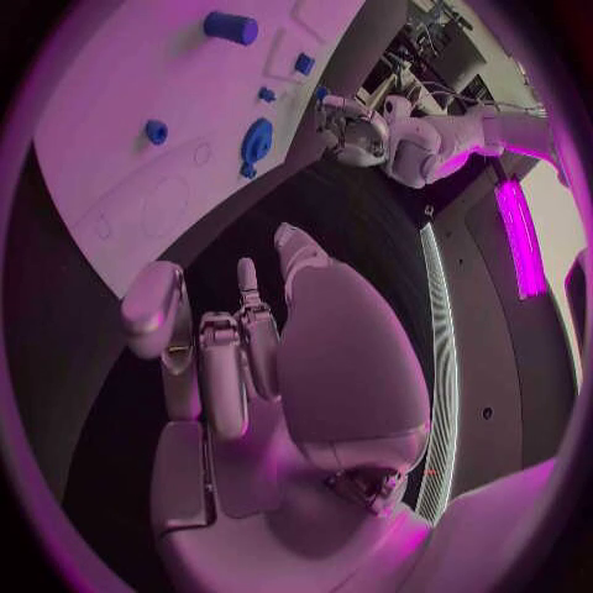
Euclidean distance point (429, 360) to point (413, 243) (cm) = 116.6
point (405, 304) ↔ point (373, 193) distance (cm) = 113.0
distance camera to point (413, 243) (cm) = 165.9
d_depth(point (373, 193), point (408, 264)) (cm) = 26.6
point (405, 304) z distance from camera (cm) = 113.3
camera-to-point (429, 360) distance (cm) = 104.1
